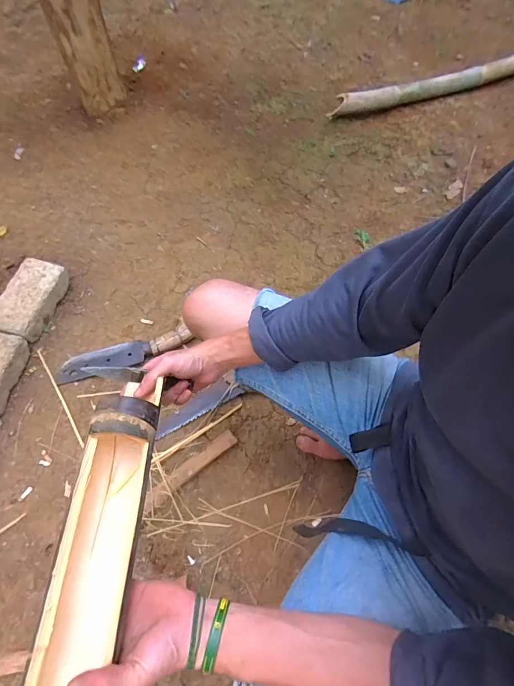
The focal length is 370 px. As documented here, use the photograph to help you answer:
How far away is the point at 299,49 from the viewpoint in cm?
164.0

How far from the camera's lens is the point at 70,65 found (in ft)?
4.10

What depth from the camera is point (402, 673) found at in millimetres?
335

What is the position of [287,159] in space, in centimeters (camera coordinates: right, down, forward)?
(10.3, -62.1, 124.9)

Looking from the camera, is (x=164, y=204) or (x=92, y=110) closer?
(x=164, y=204)

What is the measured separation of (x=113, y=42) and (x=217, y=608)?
2074 millimetres

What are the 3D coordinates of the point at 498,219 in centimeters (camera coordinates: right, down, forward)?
(15.0, -7.6, 22.9)

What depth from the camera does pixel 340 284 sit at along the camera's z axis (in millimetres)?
447

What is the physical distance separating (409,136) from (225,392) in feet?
3.70

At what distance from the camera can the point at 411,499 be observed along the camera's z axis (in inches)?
16.27

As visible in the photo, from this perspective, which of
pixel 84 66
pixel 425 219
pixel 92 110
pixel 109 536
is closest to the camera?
pixel 109 536

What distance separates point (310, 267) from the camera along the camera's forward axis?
102.8 cm

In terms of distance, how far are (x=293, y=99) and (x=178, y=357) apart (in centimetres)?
135.8

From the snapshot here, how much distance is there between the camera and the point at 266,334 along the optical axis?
0.49 metres

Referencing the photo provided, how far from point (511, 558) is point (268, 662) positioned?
251 millimetres

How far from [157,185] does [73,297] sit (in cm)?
47.8

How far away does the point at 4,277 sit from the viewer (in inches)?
40.06

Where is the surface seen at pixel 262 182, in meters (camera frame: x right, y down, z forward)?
(0.019, -0.519, 1.193)

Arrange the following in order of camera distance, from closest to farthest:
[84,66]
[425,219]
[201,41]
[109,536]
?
[109,536]
[425,219]
[84,66]
[201,41]

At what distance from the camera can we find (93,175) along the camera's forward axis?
1238 mm

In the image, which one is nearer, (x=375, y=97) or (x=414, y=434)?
(x=414, y=434)

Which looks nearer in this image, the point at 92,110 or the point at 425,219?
the point at 425,219

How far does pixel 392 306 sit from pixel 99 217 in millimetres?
1052
